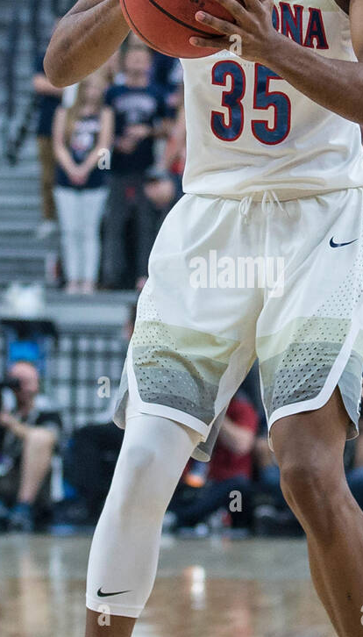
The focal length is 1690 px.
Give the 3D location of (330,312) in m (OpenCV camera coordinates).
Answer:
(0.35, -0.01, 3.99)

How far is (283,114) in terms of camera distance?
407cm

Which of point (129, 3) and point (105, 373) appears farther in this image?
point (105, 373)

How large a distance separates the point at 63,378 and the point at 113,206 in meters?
1.28

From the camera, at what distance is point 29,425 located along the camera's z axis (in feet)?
35.4

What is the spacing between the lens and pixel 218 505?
1033 cm

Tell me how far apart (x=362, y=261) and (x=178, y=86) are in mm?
9274

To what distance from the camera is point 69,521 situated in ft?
34.8

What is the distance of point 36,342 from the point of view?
11.3 metres

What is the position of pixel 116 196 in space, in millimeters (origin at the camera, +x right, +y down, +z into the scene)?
(-457, -856, 11871)

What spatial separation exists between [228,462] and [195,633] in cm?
379

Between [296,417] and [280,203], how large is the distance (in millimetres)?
539

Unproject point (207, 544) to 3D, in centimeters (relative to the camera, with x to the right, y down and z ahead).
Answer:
(15, 133, 1000)

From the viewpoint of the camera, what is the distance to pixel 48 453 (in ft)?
34.7

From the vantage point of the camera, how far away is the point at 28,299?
11.9 meters

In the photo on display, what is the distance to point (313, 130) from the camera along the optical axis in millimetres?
4096

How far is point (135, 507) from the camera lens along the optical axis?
13.0 ft

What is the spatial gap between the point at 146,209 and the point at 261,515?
2503 millimetres

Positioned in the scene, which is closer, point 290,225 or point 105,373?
point 290,225

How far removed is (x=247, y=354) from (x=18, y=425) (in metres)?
6.61
